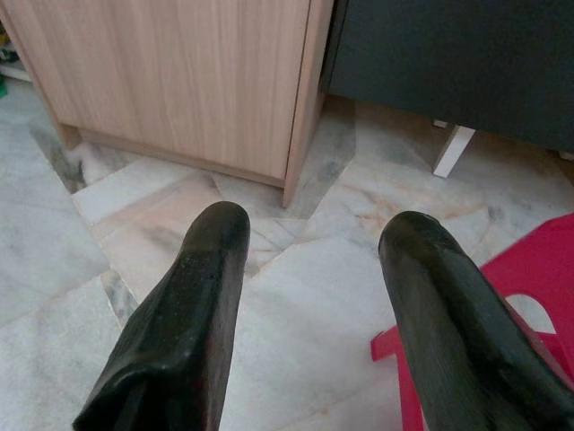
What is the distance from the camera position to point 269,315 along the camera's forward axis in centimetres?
71.0

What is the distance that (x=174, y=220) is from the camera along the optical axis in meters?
0.823

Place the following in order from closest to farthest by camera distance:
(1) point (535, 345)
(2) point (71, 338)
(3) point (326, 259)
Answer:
(1) point (535, 345)
(2) point (71, 338)
(3) point (326, 259)

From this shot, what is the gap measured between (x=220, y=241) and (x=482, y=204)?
1.043 meters

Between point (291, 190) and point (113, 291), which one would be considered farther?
point (291, 190)

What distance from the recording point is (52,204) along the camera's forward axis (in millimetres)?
816

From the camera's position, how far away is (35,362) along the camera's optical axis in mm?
616

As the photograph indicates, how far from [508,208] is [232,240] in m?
1.078

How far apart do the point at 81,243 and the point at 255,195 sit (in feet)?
1.285

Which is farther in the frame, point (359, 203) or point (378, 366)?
point (359, 203)

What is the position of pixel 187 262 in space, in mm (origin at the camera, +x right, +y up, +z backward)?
(-20, -9, -71)

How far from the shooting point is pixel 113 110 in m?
0.783

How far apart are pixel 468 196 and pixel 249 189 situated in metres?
0.592

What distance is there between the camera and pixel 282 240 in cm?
82.6

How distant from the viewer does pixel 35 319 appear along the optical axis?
658mm

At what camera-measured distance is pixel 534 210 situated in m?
0.984

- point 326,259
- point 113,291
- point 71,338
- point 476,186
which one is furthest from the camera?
point 476,186

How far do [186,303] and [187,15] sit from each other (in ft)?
2.087

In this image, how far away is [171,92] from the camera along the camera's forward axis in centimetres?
70.8

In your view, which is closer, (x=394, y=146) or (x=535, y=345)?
(x=535, y=345)

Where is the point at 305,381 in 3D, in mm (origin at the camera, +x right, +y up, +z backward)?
(28, -287, -640)

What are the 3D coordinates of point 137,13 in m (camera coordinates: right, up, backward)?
(-0.250, 0.336, -0.600)

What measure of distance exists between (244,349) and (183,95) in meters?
0.492
